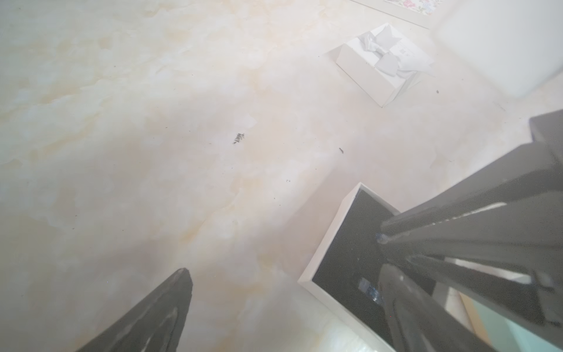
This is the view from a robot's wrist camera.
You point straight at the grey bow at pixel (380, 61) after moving 0.101 m right and 0.088 m up.
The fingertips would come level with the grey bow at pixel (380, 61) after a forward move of 0.168 m.
